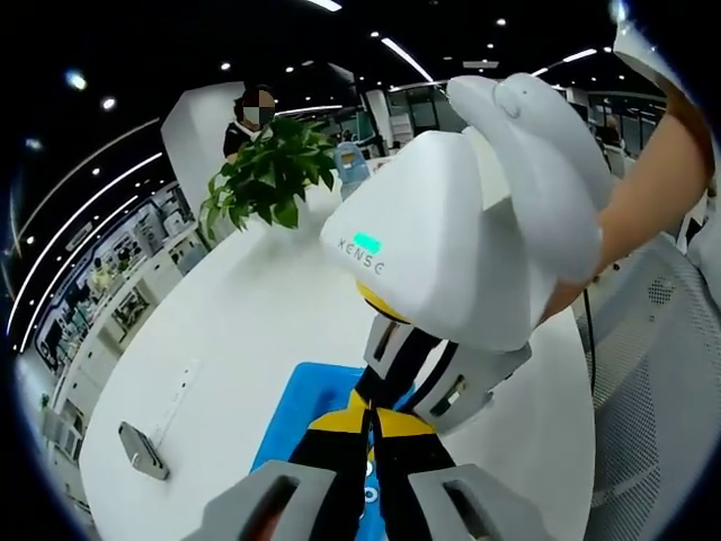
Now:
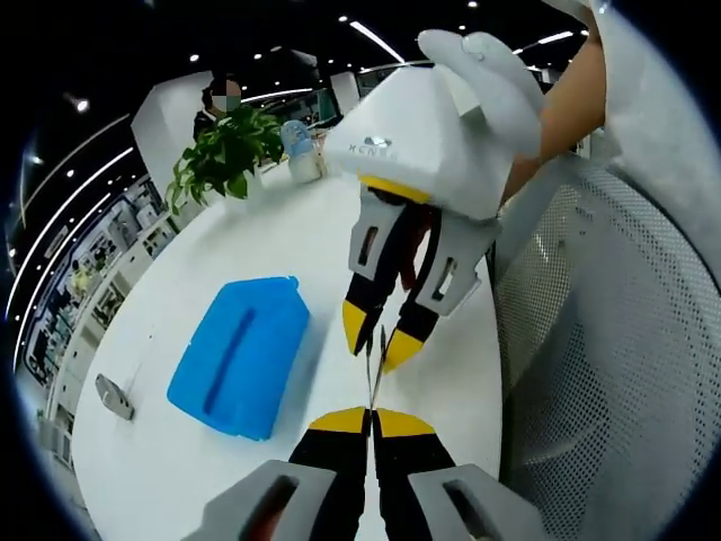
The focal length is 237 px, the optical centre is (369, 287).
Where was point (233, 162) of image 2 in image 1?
[284, 186]
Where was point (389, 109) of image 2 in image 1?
moved
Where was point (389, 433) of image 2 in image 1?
on the gripper
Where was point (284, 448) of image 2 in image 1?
hidden
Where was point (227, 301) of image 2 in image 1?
[302, 379]
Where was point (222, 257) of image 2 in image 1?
[270, 297]
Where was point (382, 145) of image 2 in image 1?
moved
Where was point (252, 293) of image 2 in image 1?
[338, 374]
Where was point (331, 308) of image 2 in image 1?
hidden
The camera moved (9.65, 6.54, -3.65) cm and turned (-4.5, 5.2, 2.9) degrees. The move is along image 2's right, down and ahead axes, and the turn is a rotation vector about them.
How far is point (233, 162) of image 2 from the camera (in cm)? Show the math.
Same point in image 1: (284, 186)
Lens distortion: too large to triangulate
Depth by eye ≈ 47.2 cm
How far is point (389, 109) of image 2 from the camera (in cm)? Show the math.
Same point in image 1: it moved, so can't triangulate
Depth by eye ≈ 6.0 cm
